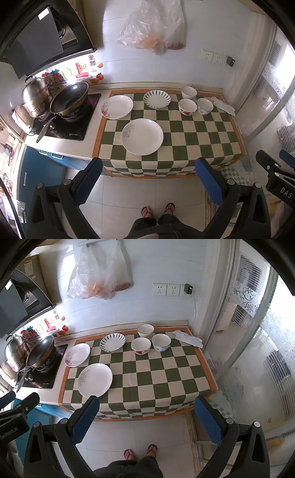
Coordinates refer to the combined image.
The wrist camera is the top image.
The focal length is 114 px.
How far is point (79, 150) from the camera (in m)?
0.55
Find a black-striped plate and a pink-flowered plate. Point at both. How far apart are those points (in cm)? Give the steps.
Black-striped plate: at (156, 99), depth ≈ 77.2 cm
Pink-flowered plate: at (117, 106), depth ≈ 73.0 cm
Offset in the image plane ≈ 26.8 cm
Depth offset = 77.2 − 73.0 = 4.2 cm
Straight-line distance = √(offset in the image plane² + depth offset²) = √(26.8² + 4.2²) = 27.1 cm
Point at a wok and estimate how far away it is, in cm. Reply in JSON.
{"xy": [70, 100], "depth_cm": 68.9}
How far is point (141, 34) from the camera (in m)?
0.41
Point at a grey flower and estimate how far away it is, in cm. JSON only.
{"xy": [127, 132], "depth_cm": 59.3}
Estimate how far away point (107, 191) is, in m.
1.08
